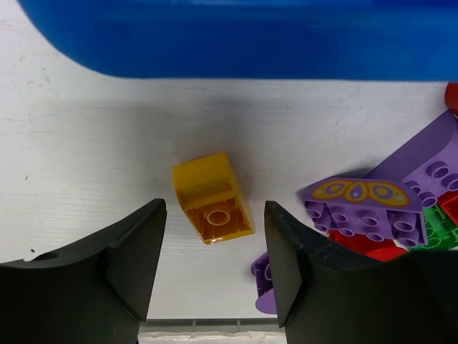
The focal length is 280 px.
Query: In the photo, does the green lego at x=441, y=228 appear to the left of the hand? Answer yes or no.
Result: no
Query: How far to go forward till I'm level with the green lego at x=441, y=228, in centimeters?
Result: 1.6
